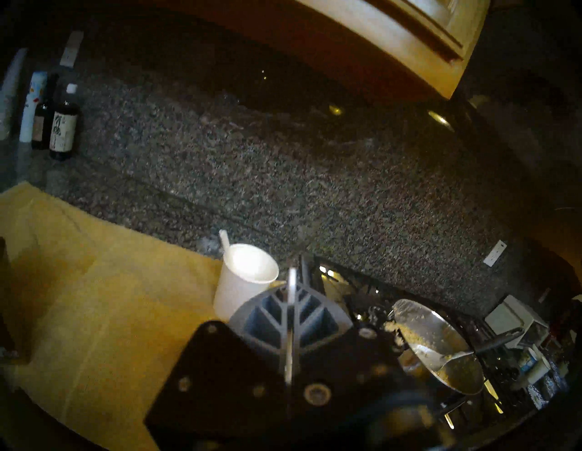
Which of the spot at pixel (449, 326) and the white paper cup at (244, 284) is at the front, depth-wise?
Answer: The white paper cup at (244, 284), by the look of it.
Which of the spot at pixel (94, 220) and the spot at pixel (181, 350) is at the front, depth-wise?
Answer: It's the spot at pixel (181, 350).
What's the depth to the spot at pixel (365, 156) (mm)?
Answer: I'd estimate 594 mm.
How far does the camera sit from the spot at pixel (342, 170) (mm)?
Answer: 609 mm or so.
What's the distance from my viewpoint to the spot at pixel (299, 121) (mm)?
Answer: That's 549 mm.
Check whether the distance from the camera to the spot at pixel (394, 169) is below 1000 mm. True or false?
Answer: true
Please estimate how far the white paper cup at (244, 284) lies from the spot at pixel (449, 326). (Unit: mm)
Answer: About 409 mm.
